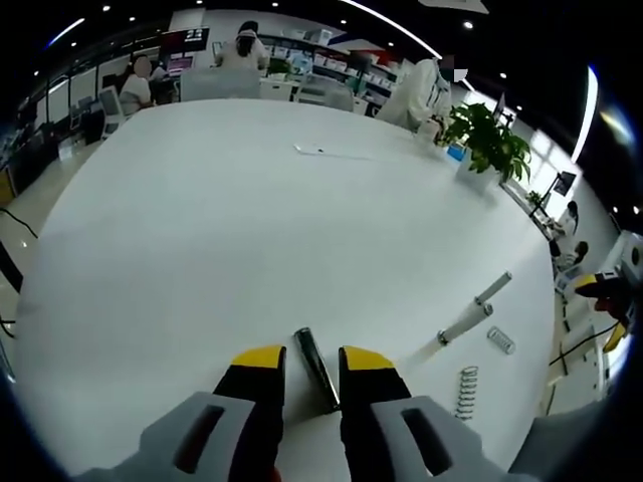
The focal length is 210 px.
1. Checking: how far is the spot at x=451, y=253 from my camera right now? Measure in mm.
262 millimeters
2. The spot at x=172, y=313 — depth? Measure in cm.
12.2 centimeters
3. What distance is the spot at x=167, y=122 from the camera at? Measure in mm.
380 millimeters
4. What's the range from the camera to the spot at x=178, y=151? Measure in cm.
27.6 centimeters
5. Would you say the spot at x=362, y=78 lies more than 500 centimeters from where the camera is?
No
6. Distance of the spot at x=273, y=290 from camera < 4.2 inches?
No
